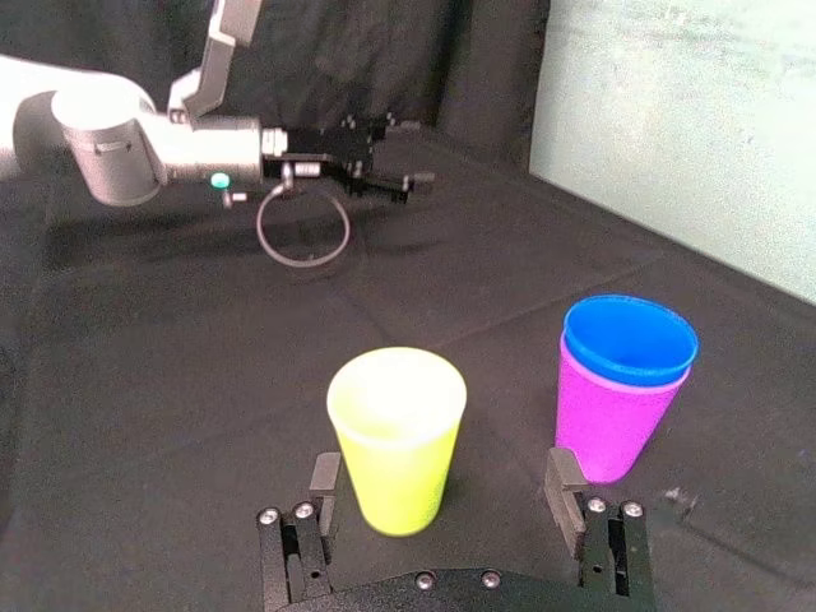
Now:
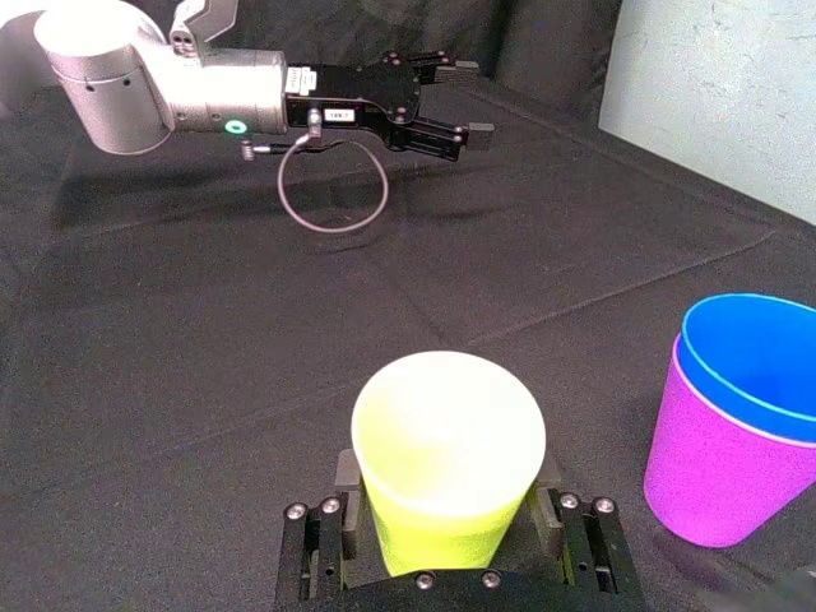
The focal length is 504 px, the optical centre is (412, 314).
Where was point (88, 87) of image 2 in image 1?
[96, 152]
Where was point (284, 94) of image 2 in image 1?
[262, 154]
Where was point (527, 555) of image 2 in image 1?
[469, 498]
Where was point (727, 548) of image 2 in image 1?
[615, 482]
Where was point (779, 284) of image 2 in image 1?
[663, 296]
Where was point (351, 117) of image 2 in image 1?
[317, 170]
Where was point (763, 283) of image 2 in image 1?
[650, 295]
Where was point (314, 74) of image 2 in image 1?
[285, 136]
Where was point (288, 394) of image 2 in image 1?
[277, 396]
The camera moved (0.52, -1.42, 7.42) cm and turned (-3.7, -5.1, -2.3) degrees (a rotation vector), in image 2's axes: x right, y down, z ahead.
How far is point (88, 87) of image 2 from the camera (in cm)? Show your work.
Match in image 1: (96, 152)
Lens distortion: small
With the camera's turn undone = (96, 152) rotated by (3.7, 5.1, 2.3) degrees = (156, 113)
Shift in x = 156 - 88 = 68 px
Pixels from centre = 156 - 412 = -256 px
Depth = (focal length * move right - pixels from centre * move ahead) / shift = (504 * 0.52 - (-256) * 7.42) / 68 = (262.08 - (-1899.52)) / 68 = 2161.6 / 68 = 31.8 cm
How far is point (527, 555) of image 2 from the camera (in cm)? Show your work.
Match in image 1: (469, 498)
Lens distortion: small
With the camera's turn undone = (469, 498) rotated by (3.7, 5.1, 2.3) degrees = (507, 467)
Shift in y = 467 - 555 = -88 px
Pixels from centre = 467 - 314 = 153 px
Depth = (focal length * move down - pixels from centre * move ahead) / shift = (504 * (-1.42) - 153 * 7.42) / (-88) = (-715.68 - 1135.26) / (-88) = -1850.94 / (-88) = 21.0 cm
